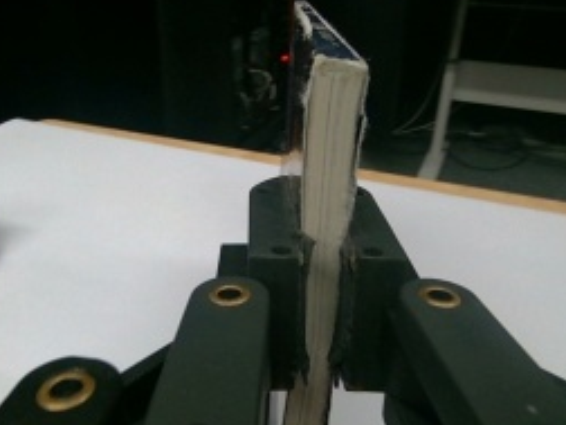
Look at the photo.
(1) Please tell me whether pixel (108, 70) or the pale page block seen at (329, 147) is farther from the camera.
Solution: pixel (108, 70)
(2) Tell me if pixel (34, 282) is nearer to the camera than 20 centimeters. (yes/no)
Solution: No.
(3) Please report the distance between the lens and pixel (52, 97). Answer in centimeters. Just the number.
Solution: 137.5
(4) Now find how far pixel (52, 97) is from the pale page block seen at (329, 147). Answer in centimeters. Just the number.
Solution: 149.7
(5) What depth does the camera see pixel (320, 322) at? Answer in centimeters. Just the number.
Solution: 8.6
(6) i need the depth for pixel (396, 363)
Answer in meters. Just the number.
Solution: 0.078
